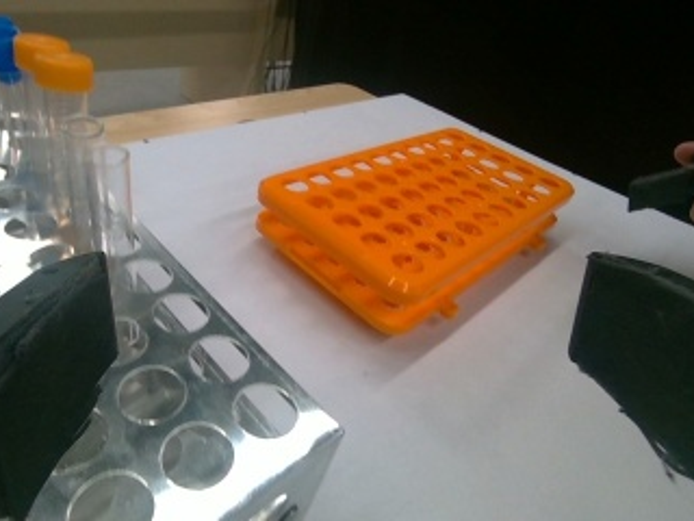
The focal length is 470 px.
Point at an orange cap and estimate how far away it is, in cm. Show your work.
Pixel: (63, 70)
Opposite edges: (33, 72), (92, 72)
Apparent size = 92 - 33 = 59 px
Physical size: about 2.1 cm
Distance from the camera = focal length * physical size / apparent size = 470 * 2.1 / 59 = 16.7 cm
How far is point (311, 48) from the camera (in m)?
1.450
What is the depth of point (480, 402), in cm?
24.9
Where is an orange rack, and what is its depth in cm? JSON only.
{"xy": [400, 218], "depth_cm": 28.8}
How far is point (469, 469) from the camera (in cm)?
21.6
